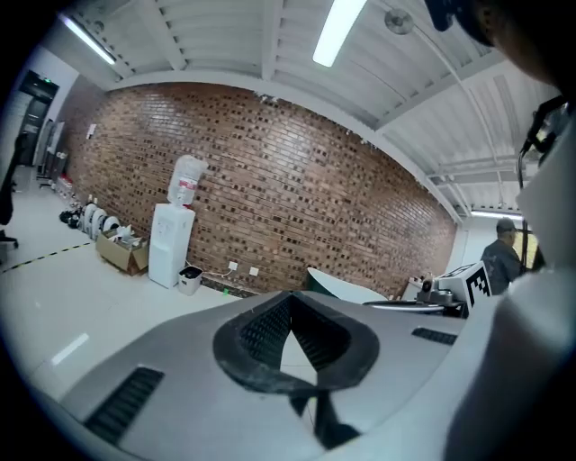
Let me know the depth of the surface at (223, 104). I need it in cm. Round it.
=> Approximately 121 cm.
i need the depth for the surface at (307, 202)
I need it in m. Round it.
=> Approximately 1.51 m.
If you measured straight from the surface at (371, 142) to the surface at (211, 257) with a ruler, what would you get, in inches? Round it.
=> Approximately 100 in.
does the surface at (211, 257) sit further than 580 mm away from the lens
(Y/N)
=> Y.
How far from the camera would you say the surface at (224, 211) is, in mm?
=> Approximately 1371 mm.
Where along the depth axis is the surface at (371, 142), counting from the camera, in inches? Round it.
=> Approximately 62 in.
